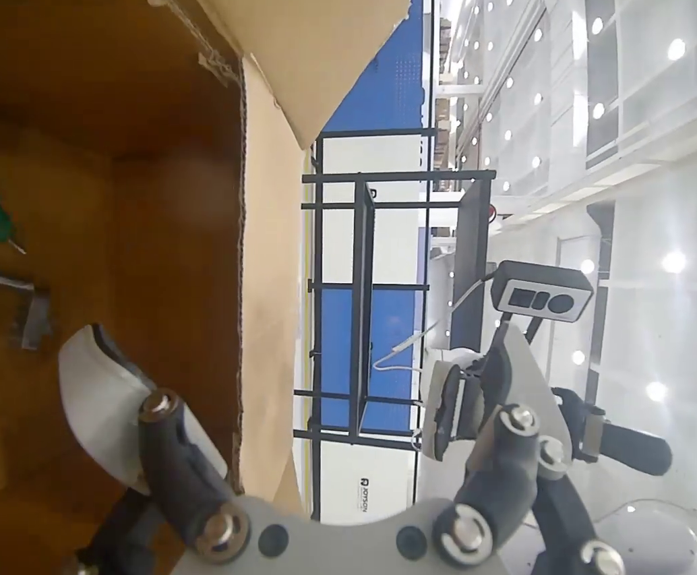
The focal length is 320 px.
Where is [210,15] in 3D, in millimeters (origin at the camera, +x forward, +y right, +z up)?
(118, -50, 99)

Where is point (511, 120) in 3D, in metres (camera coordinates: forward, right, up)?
(5.824, 2.871, 2.936)

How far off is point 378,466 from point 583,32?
6518mm

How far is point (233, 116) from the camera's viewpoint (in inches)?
7.80

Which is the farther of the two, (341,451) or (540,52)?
(540,52)

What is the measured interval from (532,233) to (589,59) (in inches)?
111.17

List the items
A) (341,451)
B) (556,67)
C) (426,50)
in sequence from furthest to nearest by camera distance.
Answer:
(556,67) → (341,451) → (426,50)

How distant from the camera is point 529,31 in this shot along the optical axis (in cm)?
509.9

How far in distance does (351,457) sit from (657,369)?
376.7 cm

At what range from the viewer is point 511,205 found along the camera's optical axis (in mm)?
5942

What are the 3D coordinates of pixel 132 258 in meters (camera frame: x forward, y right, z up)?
(0.265, -0.180, 0.025)

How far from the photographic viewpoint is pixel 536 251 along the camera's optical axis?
6.32 metres

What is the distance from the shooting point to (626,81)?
4125mm

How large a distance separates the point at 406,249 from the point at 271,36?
10.053ft

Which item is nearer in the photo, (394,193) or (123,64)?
(123,64)

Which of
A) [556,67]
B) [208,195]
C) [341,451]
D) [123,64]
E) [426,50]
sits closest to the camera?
[123,64]

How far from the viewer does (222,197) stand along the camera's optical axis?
9.70 inches

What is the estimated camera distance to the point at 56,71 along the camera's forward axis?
0.478 feet

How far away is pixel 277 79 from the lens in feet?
0.57

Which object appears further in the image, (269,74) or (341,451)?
(341,451)

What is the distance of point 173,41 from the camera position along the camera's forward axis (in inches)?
5.12

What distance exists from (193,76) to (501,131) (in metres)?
6.97

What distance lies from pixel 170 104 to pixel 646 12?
19.844ft
